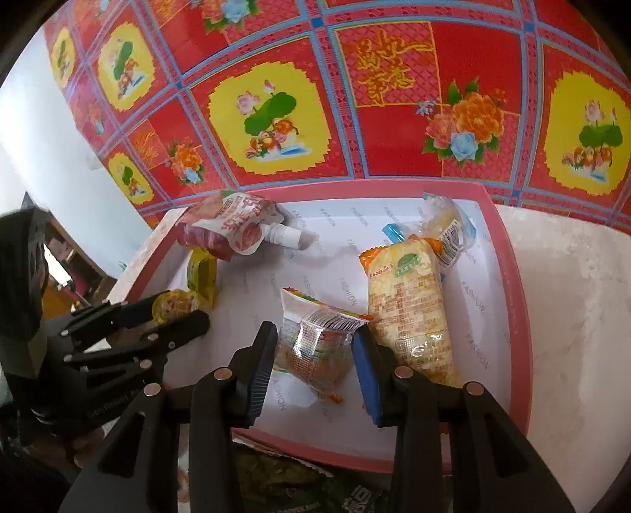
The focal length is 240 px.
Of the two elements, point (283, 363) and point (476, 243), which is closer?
point (283, 363)

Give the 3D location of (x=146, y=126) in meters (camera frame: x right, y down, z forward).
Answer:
(-0.209, -0.169, 0.205)

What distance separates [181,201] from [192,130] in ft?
0.446

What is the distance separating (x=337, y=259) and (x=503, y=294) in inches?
4.44

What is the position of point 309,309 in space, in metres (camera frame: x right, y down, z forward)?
(-0.003, 0.021, 0.113)

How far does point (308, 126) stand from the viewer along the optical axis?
0.582ft

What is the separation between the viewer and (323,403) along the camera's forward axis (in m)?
0.111

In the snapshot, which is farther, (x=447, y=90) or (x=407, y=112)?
(x=407, y=112)

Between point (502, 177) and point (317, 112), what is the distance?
16.2 cm

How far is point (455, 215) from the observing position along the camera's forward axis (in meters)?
0.137

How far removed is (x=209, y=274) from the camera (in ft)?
0.573

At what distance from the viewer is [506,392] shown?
0.082 m

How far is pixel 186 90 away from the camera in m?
0.165

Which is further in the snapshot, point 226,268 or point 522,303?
point 226,268

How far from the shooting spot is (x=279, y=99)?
0.163m

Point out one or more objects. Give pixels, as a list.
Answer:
- clear packet (316, 351)

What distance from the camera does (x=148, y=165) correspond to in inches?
10.22

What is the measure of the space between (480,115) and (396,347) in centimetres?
16.8
